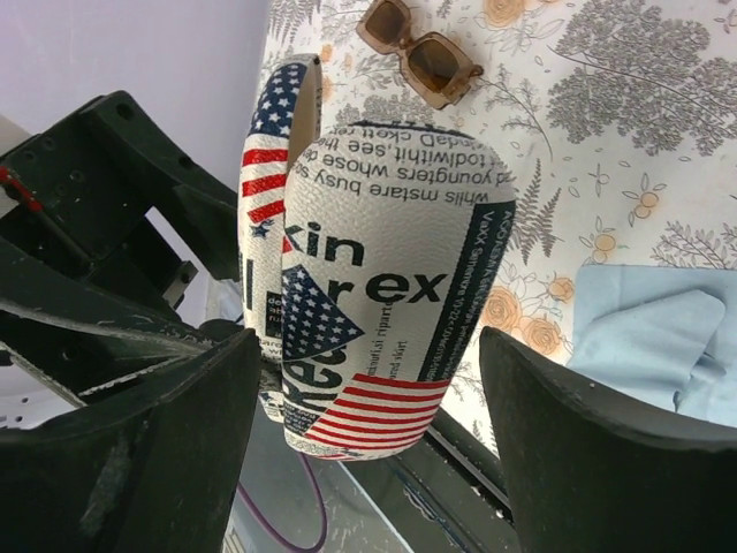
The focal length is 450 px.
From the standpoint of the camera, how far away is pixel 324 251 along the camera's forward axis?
0.108 metres

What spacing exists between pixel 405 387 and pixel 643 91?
9.91 inches

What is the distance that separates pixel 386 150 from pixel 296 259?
0.035 meters

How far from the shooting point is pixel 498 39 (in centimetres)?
34.4

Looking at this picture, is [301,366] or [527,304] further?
[527,304]

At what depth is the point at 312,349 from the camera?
5.14 inches

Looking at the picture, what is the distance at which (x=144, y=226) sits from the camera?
0.222 metres

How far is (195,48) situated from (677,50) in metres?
0.603

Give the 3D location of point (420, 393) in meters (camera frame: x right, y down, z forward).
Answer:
(0.015, 0.036, 0.145)

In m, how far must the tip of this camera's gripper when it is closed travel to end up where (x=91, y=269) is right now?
0.125

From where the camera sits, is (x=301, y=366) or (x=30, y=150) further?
(x=30, y=150)

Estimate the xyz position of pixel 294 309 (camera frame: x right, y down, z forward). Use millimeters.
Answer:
(-21, 8, 122)

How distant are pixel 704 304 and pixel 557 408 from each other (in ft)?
0.747

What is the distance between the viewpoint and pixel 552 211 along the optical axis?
32.3 cm

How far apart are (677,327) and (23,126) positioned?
71.8 centimetres

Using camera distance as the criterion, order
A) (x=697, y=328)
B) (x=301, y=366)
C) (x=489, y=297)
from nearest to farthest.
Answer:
(x=301, y=366) < (x=697, y=328) < (x=489, y=297)

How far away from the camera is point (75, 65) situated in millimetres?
561

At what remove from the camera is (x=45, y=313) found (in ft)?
0.472

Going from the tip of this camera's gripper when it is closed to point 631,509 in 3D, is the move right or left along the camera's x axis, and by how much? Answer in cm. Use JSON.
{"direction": "right", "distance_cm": 3.8}

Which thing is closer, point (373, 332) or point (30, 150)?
point (373, 332)

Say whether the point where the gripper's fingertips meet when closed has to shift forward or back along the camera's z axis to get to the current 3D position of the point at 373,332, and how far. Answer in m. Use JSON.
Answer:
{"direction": "back", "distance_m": 0.023}

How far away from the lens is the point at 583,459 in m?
0.075

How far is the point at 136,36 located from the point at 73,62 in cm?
8.5

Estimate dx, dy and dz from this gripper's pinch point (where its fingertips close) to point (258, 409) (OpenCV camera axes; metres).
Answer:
(-0.178, 0.182, 0.558)

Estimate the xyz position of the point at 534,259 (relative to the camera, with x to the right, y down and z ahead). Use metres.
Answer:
(0.121, -0.016, 0.336)

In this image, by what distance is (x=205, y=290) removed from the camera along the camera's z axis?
2.723 feet

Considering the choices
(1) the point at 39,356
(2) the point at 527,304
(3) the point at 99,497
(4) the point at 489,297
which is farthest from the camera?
(4) the point at 489,297
